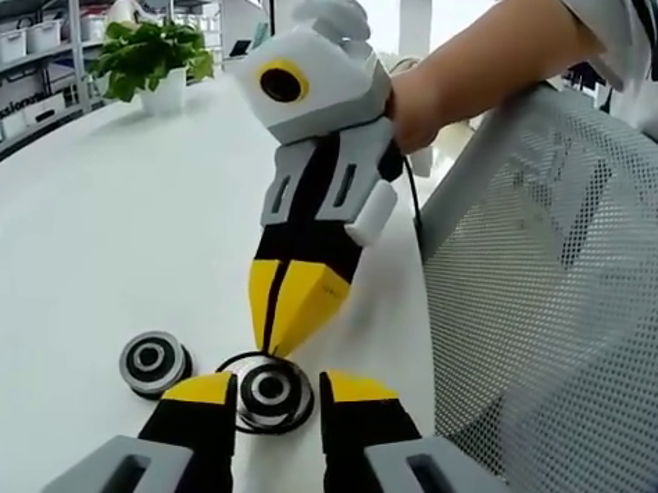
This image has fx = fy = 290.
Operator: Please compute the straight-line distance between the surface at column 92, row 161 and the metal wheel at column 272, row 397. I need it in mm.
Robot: 547 mm
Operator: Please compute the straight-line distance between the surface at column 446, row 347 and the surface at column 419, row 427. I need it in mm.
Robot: 81 mm
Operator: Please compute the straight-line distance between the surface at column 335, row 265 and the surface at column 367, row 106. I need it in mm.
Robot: 82 mm
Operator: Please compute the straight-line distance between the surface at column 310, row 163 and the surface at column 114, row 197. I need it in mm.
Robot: 298 mm
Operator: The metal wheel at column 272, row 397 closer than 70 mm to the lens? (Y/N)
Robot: N
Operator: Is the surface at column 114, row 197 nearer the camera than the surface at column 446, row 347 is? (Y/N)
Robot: N
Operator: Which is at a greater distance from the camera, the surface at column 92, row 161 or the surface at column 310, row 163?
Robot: the surface at column 92, row 161
